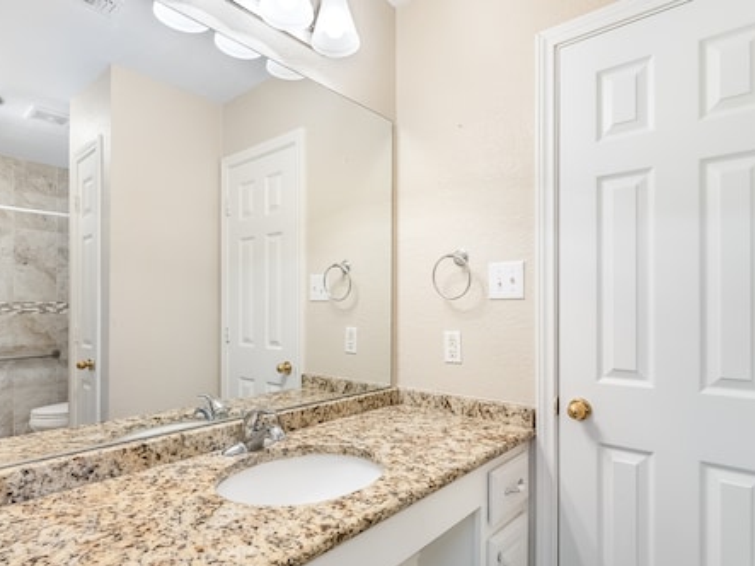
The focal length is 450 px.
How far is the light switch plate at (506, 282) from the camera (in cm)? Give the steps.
Edge pixels: (506, 261), (506, 300)
True size: about 13.0 cm
Size in the image = 300 - 261 = 39 px
Depth = focal length * true size / size in the image = 450 * 13.0 / 39 = 150.0 cm
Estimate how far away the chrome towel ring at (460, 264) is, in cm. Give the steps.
Edge pixels: (452, 250), (452, 301)
True size: about 18.3 cm
Size in the image = 301 - 250 = 51 px
Depth = focal length * true size / size in the image = 450 * 18.3 / 51 = 161.5 cm
